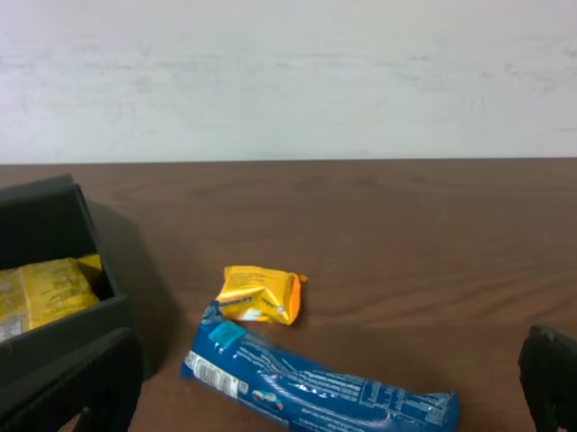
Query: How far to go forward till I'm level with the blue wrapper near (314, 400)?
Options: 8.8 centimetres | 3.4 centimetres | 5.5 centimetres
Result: 8.8 centimetres
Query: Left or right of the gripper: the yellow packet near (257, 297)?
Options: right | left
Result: left
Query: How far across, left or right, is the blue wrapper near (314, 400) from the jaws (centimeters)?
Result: Left: 0.9 centimetres.
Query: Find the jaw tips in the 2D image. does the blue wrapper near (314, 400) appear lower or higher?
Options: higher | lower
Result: lower
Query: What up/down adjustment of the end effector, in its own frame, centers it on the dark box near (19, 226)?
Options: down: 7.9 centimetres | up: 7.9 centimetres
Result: down: 7.9 centimetres
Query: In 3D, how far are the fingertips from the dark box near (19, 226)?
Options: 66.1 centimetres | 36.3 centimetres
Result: 36.3 centimetres
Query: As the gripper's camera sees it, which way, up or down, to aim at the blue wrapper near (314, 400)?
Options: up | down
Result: down
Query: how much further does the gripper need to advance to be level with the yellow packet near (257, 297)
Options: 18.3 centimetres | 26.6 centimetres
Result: 18.3 centimetres
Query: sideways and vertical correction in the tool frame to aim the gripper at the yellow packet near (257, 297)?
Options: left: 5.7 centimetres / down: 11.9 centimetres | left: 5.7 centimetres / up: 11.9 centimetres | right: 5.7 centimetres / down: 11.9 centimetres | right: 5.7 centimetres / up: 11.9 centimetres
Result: left: 5.7 centimetres / down: 11.9 centimetres
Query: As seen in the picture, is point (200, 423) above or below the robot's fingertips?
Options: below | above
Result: below
